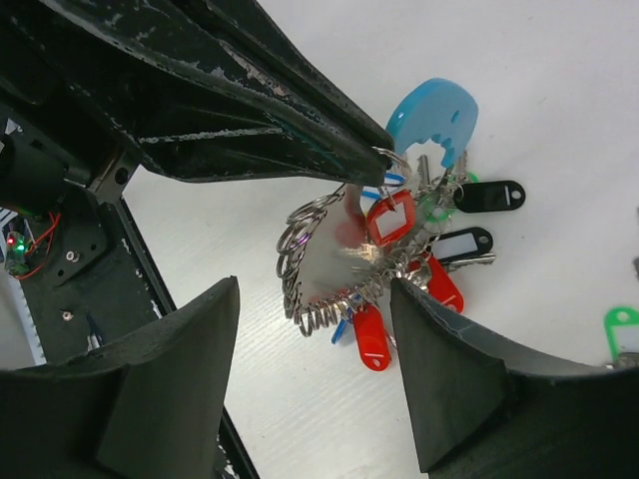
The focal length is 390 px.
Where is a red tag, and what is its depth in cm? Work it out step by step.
Location: (366, 319)
Edges: (358, 342), (386, 335)
Apparent span = √((386 − 358)² + (342 − 335)²) = 29 px
Real span ≈ 1.9 cm
Depth = focal length × real span ÷ apparent span = 390 × 1.9 ÷ 29 = 25.6 cm
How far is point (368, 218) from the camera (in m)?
0.154
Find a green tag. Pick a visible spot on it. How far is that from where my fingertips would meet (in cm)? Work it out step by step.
Where the fingertips would meet: pixel (314, 285), depth ≈ 14.9 cm
Green tag: pixel (622, 319), depth ≈ 23.7 cm
Ahead = object depth − fingertip depth = 23.7 − 14.9 = 8.8 cm
Right of the fingertips ≈ 18.8 cm
Down from the fingertips ≈ 3.2 cm
Distance = √(ahead² + right² + down²) = √(8.8² + 18.8² + 3.2²) = 21.0 cm
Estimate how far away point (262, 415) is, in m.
0.282
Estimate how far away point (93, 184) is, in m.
0.132
